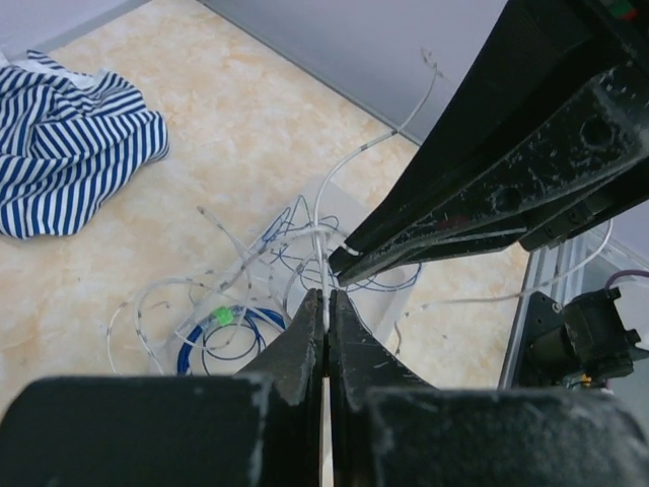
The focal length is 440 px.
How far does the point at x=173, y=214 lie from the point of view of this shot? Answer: Relative to the camera, the point at x=173, y=214 sits at a depth of 502 millimetres.
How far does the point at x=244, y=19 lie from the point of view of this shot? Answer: Relative to the camera, the point at x=244, y=19 sits at a depth of 786 millimetres.
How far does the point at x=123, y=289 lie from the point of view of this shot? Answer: Relative to the camera, the point at x=123, y=289 sits at a depth of 441 millimetres.
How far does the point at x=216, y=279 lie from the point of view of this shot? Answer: Relative to the camera, the point at x=216, y=279 sits at a depth of 481 millimetres.
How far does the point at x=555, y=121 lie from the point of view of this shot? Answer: Relative to the camera, the point at x=555, y=121 sits at a depth of 116 millimetres.
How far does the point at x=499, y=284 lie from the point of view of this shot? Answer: Relative to the camera, the point at x=499, y=284 sits at a depth of 619 millimetres.
